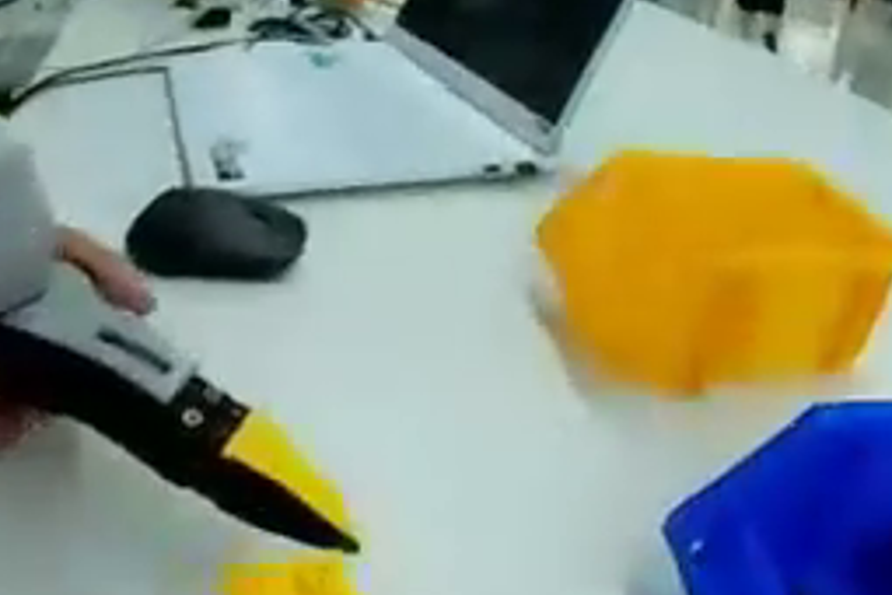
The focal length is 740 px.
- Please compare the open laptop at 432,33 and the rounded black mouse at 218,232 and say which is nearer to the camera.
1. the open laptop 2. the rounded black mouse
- 2. the rounded black mouse
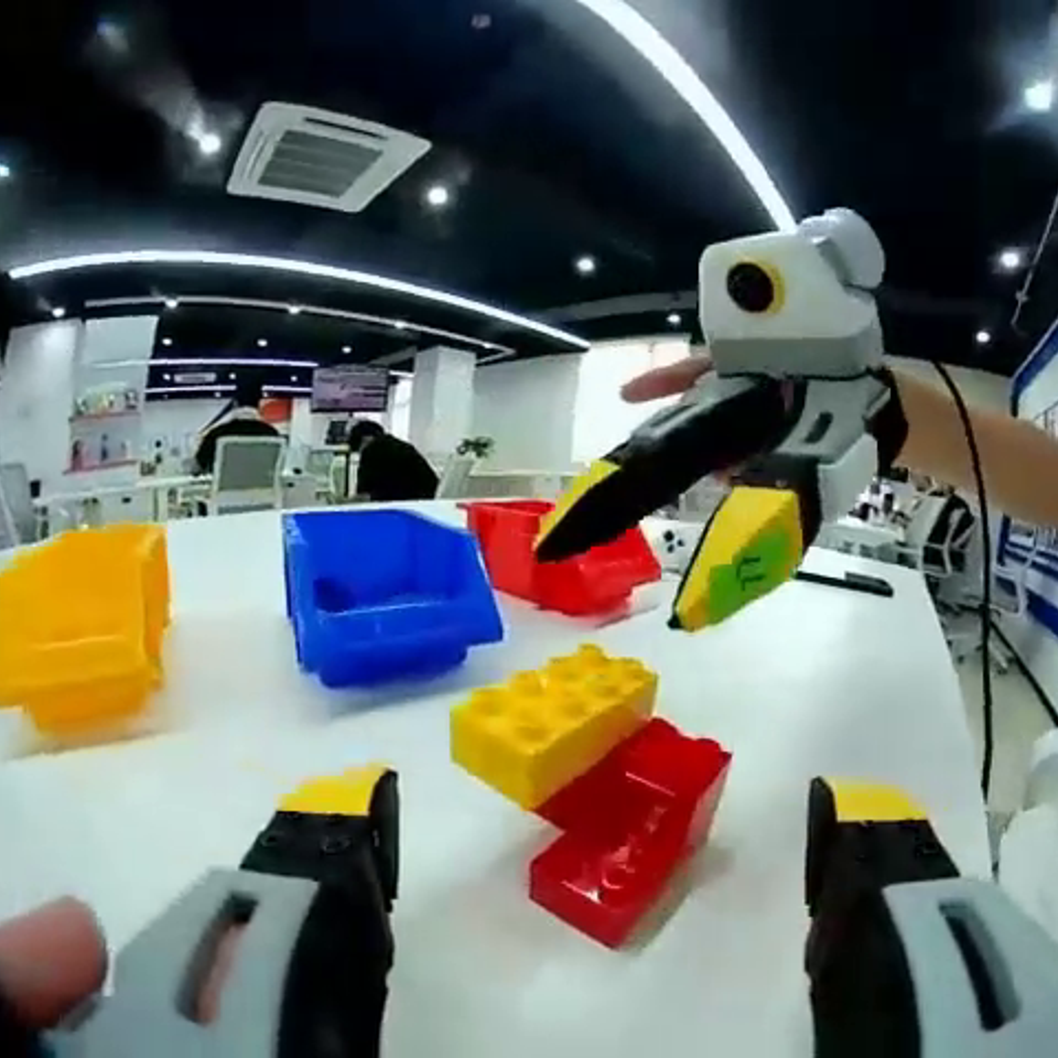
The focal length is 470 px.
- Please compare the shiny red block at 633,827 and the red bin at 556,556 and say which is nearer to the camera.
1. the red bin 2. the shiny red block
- 2. the shiny red block
